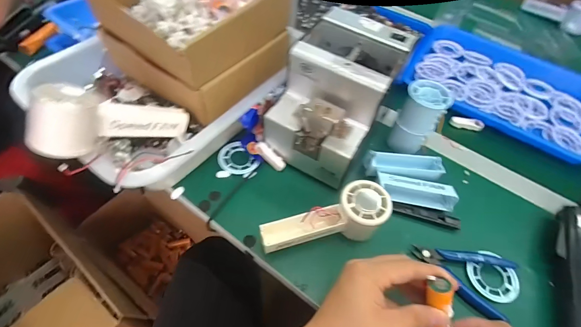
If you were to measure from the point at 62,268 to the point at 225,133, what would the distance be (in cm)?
92.6

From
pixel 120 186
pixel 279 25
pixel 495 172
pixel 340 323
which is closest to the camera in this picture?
pixel 340 323

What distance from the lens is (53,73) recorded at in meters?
0.41

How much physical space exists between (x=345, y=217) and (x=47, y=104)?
32.3 cm

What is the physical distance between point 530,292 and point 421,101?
0.886 ft

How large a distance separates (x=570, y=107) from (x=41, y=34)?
986 millimetres

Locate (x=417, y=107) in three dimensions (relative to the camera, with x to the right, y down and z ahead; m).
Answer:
(0.174, -0.077, 0.419)

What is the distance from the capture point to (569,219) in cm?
39.3

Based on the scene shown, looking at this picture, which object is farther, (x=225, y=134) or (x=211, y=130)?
(x=225, y=134)

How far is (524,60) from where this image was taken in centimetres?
64.4

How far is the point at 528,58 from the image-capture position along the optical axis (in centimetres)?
63.8

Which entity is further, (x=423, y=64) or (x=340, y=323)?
(x=423, y=64)

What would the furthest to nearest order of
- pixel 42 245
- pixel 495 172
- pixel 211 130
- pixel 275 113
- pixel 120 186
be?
1. pixel 42 245
2. pixel 495 172
3. pixel 275 113
4. pixel 211 130
5. pixel 120 186

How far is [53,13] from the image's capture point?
51.5 cm

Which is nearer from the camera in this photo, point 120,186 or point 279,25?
point 120,186

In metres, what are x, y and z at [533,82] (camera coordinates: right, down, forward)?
(0.484, -0.162, 0.607)

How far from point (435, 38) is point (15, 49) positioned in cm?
81.1

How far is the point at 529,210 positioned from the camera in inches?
16.04

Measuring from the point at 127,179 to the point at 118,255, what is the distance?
0.87m

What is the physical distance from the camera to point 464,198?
46.9 centimetres

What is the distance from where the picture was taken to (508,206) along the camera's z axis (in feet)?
1.38

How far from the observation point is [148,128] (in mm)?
360

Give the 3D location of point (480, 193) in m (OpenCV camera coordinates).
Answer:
(0.278, 0.043, 0.448)
